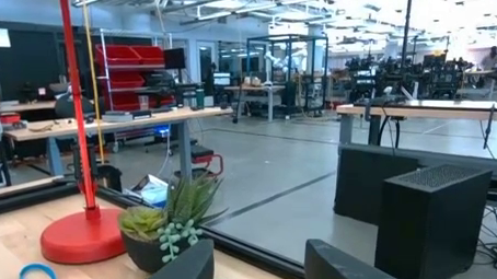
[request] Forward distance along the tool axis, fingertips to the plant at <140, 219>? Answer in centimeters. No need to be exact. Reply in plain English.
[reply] Along the gripper's pointing direction, the plant at <140, 219> lies ahead of the fingertips by 30 cm.
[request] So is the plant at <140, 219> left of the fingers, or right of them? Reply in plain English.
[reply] Relative to the end effector, the plant at <140, 219> falls on the left.
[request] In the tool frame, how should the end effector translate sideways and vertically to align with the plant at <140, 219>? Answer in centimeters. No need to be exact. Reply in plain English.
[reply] To center the plant at <140, 219> on the tool axis, the gripper moves 11 cm left and 13 cm down.
